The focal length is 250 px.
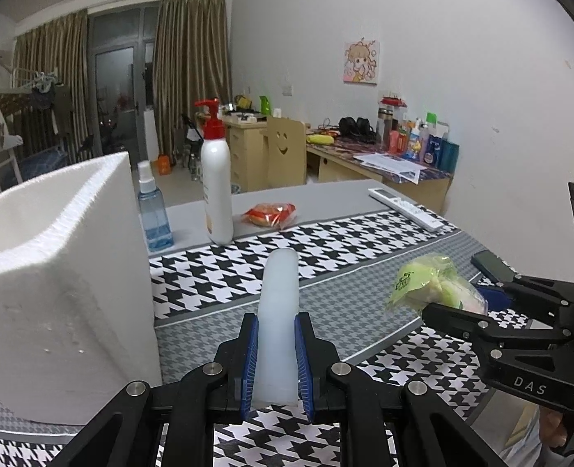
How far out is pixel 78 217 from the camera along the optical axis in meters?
0.09

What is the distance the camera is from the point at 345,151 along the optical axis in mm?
1012

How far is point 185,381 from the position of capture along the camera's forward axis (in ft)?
0.22

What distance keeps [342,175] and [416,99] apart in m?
0.70

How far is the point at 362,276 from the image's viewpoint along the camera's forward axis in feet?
1.03

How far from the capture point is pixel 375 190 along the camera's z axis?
0.56 m

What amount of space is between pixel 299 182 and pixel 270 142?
313 millimetres

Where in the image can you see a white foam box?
[52,281]

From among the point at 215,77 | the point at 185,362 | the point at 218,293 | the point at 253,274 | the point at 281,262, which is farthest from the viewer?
the point at 215,77

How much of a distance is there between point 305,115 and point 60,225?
2.14m

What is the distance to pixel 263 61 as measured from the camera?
2.32m

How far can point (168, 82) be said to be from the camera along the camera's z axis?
9.197 feet

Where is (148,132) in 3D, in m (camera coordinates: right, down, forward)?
(-1.992, -1.512, 3.085)

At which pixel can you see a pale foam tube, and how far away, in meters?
(278, 310), 0.129 meters

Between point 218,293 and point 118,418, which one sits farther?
point 218,293

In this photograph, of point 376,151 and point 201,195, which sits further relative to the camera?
point 201,195

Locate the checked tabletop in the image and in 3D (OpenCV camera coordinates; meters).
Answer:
(356,236), at (0.113, 0.004, 0.404)

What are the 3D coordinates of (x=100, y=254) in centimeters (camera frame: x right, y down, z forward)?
(-9.7, 0.9, 10.6)

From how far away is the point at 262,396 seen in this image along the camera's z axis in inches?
3.77

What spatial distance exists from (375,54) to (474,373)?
5.326 feet
